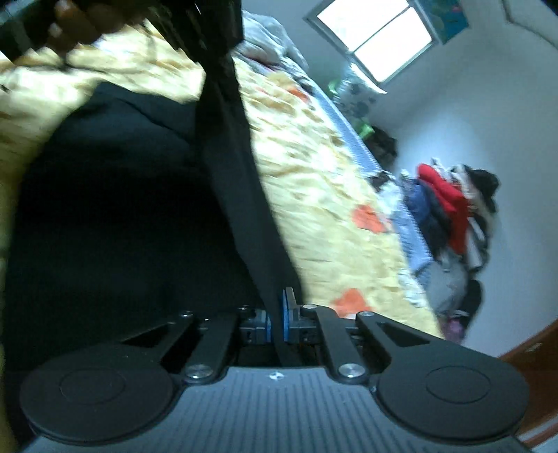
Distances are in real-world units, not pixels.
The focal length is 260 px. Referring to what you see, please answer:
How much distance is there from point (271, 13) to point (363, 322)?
2.270 metres

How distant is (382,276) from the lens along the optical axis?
1.443 ft

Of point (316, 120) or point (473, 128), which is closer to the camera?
point (316, 120)

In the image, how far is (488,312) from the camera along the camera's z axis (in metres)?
1.552

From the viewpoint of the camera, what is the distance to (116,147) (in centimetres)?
17.0

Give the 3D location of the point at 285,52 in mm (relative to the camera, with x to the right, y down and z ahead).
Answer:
(32, -909, 1071)

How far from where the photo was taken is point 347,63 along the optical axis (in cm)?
193.3

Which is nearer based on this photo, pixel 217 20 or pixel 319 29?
pixel 217 20

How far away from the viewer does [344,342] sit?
0.228ft

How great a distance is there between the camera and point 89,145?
0.161 metres

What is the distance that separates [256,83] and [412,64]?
2.472 meters

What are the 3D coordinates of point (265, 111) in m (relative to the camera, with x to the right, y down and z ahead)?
(-0.030, -0.259, 0.505)

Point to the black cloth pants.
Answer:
(104, 208)

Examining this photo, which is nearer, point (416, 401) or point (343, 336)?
point (416, 401)

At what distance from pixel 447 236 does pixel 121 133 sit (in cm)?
182.4

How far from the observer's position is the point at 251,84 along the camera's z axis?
54.4cm

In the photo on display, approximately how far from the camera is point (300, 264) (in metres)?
0.293

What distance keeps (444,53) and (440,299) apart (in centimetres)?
253.0
